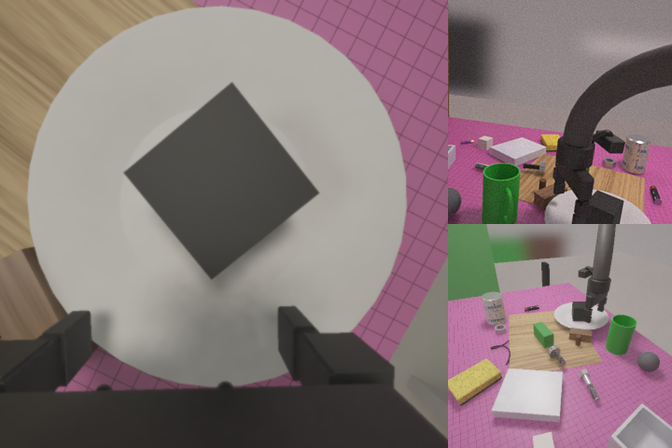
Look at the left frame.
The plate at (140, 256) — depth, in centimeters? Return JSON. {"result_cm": 17.3}
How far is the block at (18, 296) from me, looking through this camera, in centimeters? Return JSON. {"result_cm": 14.6}
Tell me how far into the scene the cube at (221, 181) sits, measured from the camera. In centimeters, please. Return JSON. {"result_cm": 11.3}
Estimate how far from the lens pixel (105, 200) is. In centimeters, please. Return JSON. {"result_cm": 16.7}
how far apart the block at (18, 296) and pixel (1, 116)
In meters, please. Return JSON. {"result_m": 0.119}
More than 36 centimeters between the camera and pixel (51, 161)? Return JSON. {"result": false}
